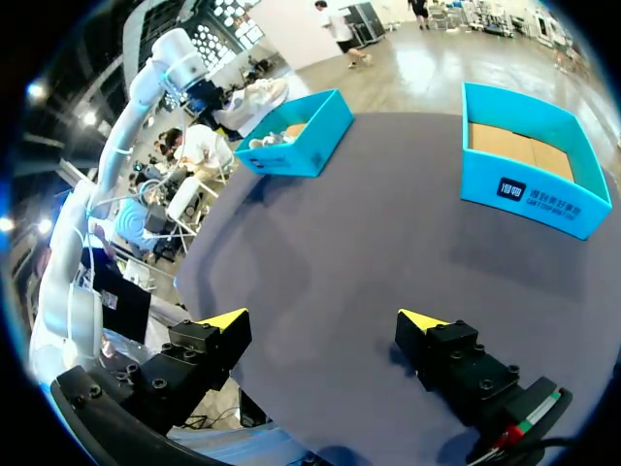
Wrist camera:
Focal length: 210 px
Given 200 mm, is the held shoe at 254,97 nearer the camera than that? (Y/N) N
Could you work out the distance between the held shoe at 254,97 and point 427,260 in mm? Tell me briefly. Roughly 614 mm.
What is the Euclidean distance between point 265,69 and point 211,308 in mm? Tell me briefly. Best guess: 8096 mm.
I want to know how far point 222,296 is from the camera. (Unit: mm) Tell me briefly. Somewhere near 586 mm.
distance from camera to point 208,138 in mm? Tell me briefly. Roughly 1789 mm from the viewpoint.
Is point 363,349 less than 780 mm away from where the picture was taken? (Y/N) Y
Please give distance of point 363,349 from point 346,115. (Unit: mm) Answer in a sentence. They're about 707 mm apart.
